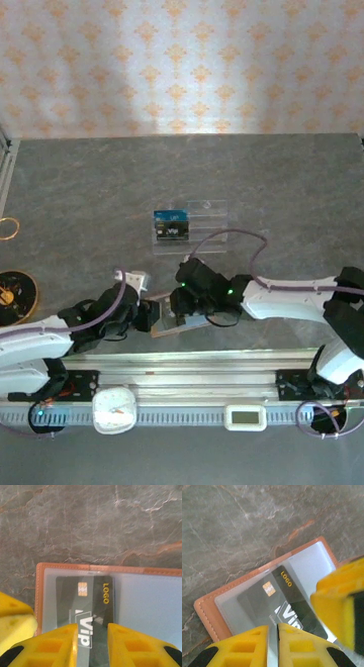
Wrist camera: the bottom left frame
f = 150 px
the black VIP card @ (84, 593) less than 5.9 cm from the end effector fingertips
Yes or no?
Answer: yes
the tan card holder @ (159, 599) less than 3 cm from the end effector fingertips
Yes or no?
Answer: no
